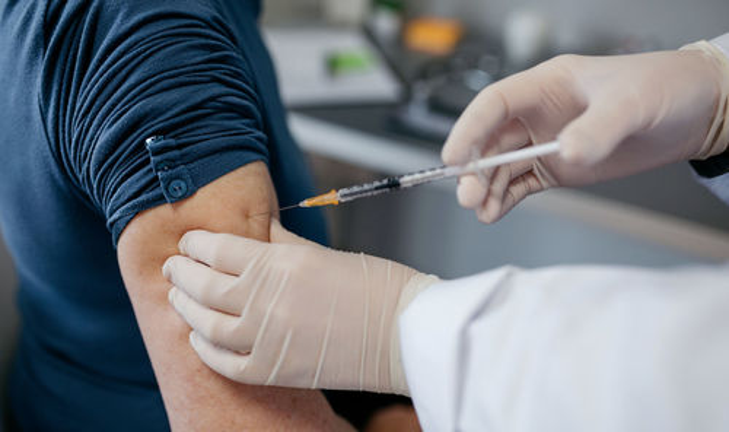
Q: Does the white latex glove at pixel (292, 311) measure less than 2 inches from side to side? Reply YES or NO.
A: NO
Q: Give me the range from the camera to the white latex glove at pixel (292, 311). Measure in inches. No need to be exact.
A: 21
